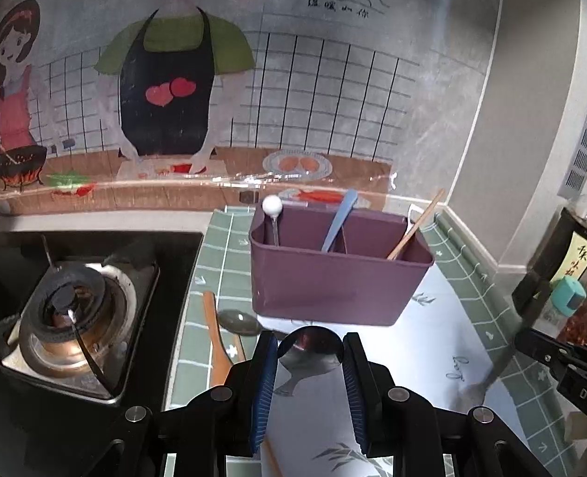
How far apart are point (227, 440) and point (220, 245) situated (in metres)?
0.375

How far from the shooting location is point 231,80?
1.270 feet

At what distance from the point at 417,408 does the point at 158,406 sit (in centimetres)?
24.3

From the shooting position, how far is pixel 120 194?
459mm

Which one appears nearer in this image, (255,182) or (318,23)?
(318,23)

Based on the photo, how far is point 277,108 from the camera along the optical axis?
42.1cm

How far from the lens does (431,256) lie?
0.279m

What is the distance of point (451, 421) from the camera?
5.5 centimetres

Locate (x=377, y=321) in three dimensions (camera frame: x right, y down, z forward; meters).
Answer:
(0.101, 0.099, 0.323)

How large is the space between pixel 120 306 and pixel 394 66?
521 mm

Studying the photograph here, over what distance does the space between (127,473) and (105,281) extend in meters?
0.311

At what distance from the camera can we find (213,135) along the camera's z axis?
0.437 m

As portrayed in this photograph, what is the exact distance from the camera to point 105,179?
0.450 m

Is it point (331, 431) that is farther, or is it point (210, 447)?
point (331, 431)

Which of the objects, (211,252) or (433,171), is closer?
(211,252)

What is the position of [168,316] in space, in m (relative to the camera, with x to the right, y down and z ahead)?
(-0.145, 0.086, 0.298)

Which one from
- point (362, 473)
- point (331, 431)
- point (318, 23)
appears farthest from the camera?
point (318, 23)

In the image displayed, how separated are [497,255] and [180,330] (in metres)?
0.475

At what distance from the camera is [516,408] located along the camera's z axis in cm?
22.1

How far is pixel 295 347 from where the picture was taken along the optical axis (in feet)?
0.412

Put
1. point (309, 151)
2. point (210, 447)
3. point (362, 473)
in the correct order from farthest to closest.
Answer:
point (309, 151) → point (362, 473) → point (210, 447)

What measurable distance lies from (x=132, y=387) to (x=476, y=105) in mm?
666

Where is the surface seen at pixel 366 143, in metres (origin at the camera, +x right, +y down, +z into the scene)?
(0.123, -0.166, 0.463)
